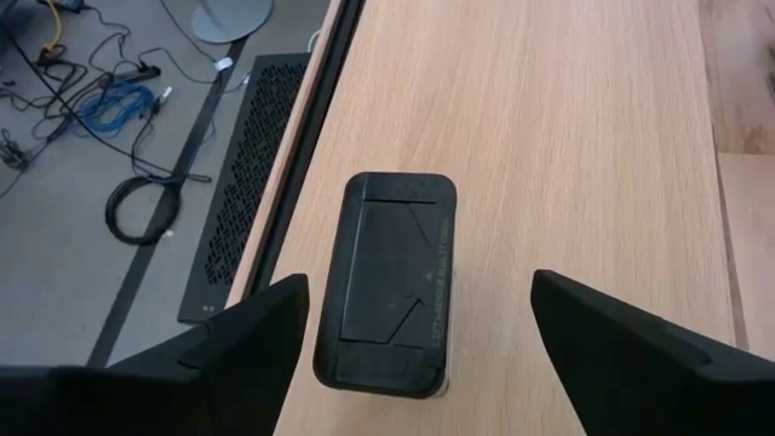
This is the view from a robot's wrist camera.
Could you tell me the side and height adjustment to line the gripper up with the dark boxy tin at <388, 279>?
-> left by 11 mm / up by 10 mm
